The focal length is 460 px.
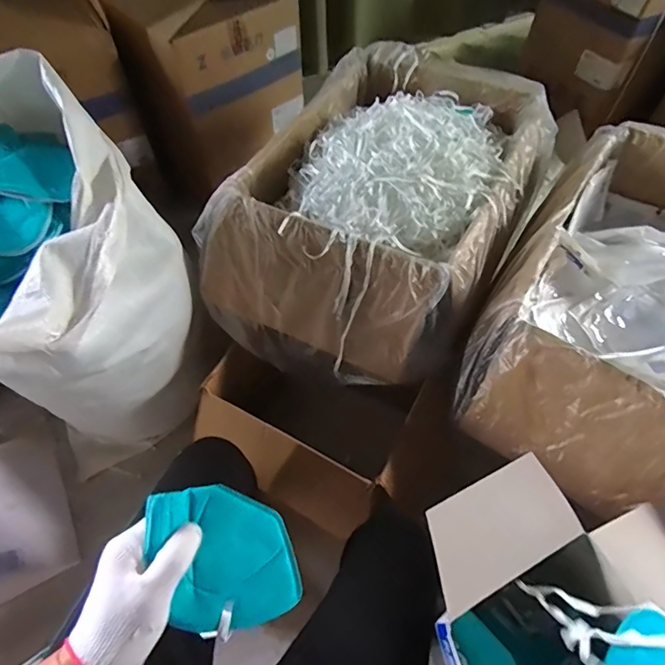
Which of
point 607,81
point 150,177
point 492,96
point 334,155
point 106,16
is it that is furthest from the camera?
point 607,81

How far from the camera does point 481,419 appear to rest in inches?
28.10

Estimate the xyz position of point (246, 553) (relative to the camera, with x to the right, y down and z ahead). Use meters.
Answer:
(-0.069, 0.177, 0.367)

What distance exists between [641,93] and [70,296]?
223.7 centimetres

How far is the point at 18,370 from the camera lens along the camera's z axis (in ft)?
2.076

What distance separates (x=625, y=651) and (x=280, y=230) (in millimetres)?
670

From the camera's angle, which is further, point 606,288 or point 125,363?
point 606,288

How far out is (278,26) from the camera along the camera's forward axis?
1307mm

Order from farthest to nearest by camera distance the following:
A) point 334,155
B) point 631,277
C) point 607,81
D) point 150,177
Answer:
point 607,81, point 150,177, point 334,155, point 631,277

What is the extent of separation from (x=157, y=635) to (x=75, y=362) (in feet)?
1.213

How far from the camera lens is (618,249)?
82.3cm

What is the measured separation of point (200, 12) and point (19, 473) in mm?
1170

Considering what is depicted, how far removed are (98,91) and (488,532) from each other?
4.770ft

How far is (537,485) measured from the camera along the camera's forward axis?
1.730ft

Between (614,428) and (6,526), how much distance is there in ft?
3.655

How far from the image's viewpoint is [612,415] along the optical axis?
2.044 feet

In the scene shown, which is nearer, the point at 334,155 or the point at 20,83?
the point at 20,83

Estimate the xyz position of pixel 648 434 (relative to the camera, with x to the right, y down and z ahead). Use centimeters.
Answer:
(41.8, 13.6, 60.6)

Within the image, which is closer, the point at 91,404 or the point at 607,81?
the point at 91,404

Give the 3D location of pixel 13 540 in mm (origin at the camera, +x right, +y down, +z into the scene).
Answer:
(-633, 413, 909)

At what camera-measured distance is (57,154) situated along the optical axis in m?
0.655

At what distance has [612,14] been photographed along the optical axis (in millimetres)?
1621

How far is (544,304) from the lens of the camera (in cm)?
75.9
